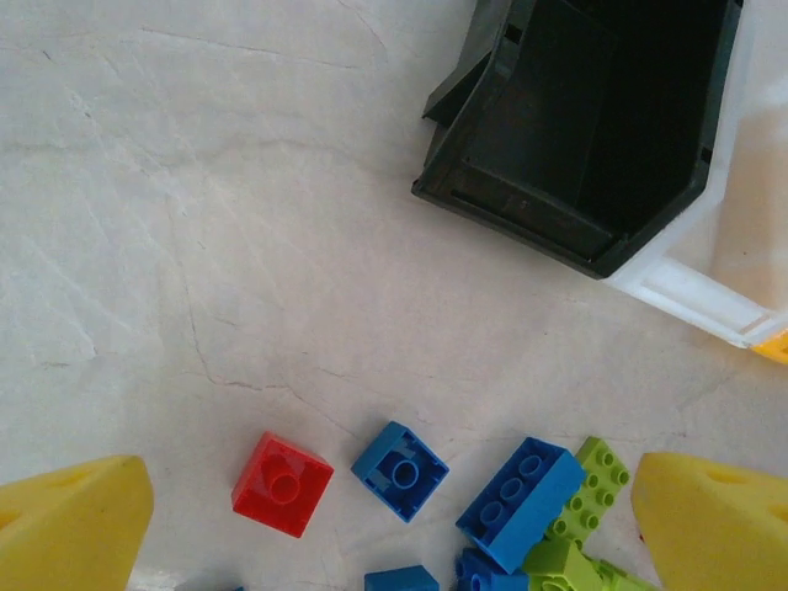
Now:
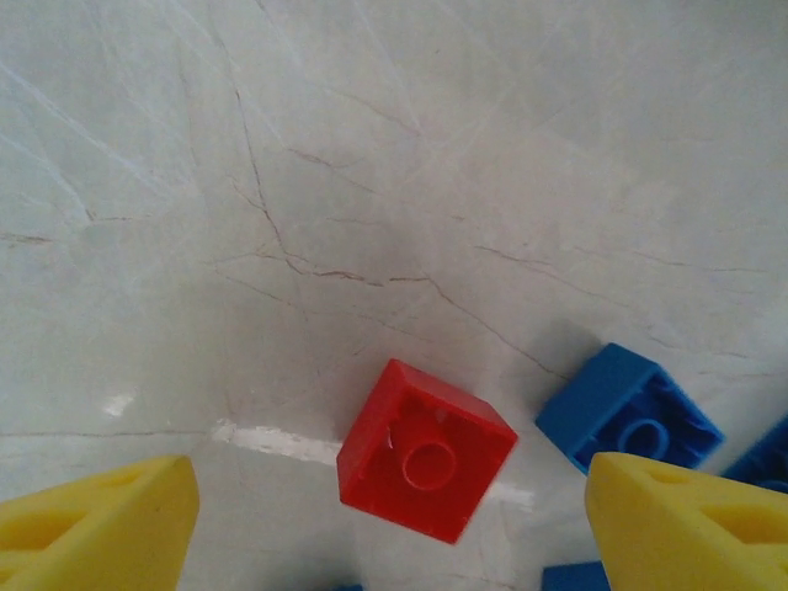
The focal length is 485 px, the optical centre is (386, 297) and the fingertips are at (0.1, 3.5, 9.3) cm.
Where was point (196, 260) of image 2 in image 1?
[154, 376]
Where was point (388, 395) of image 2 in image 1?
[261, 449]
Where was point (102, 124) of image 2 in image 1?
[111, 304]
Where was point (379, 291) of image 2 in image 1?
[260, 393]
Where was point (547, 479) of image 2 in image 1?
[364, 510]
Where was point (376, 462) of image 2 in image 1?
[254, 487]
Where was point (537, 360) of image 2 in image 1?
[352, 433]
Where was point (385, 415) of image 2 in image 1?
[260, 458]
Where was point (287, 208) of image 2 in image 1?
[209, 347]
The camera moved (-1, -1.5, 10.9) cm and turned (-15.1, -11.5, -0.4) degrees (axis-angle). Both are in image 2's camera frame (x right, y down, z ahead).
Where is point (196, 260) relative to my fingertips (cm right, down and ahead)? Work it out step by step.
Same point in image 1: (154, 376)
Lens distortion: small
With the camera's turn undone = (154, 376) rotated by (15.1, 11.5, 0.4) degrees = (266, 245)
Shift in x = 266 - 196 = 70 px
Pixels from centre = 266 - 386 = -120 px
Depth = (focal length · move right - pixels from centre · move ahead) / shift = (485 · (-1) - (-120) · 10.9) / 70 = (-485 - (-1308)) / 70 = 823 / 70 = 11.8 cm
Right of the camera = (x - centre x) · depth / focal length = (196 - 386) · 11.8 / 485 = -4.6 cm
Down from the camera = (y - centre y) · depth / focal length = (260 - 297) · 11.8 / 485 = -0.9 cm
Offset = (right, down, depth) - fingertips = (-4.6, -0.9, 11.8) - (0.1, 3.5, 9.3) = (-4.7, -4.4, 2.5) cm
Between the fingers? no
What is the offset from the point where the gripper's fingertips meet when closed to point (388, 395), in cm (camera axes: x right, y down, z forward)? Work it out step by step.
Same point in image 1: (261, 449)
Lens distortion: small
With the camera's turn undone = (261, 449) rotated by (15.1, 11.5, 0.4) degrees = (364, 313)
Shift in y = 313 - 395 = -82 px
Pixels from centre = 313 - 297 = 16 px
Depth = (focal length · move down - pixels from centre · move ahead) / shift = (485 · (-1.5) - 16 · 10.9) / (-82) = (-727.5 - 174.4) / (-82) = -901.9 / (-82) = 11.0 cm
Right of the camera = (x - centre x) · depth / focal length = (388 - 386) · 11.0 / 485 = 0.0 cm
Down from the camera = (y - centre y) · depth / focal length = (395 - 297) · 11.0 / 485 = 2.2 cm
Offset = (right, down, depth) - fingertips = (0.0, 2.2, 11.0) - (0.1, 3.5, 9.3) = (-0.1, -1.3, 1.7) cm
Between the fingers? no
